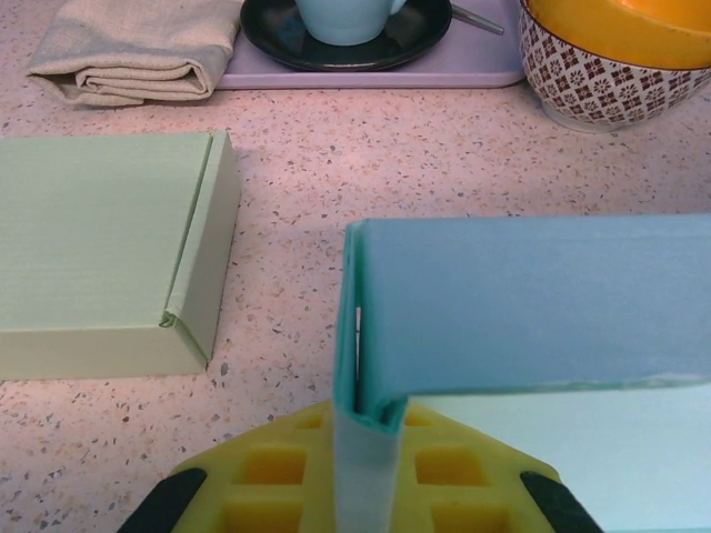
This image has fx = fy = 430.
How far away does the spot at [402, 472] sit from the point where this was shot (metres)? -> 0.06 metres
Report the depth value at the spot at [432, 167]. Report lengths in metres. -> 0.25 metres
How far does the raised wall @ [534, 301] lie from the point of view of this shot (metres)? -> 0.06 metres
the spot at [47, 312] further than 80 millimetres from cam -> yes
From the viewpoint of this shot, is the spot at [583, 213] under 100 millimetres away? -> no
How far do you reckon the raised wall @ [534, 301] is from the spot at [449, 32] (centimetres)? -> 32 centimetres
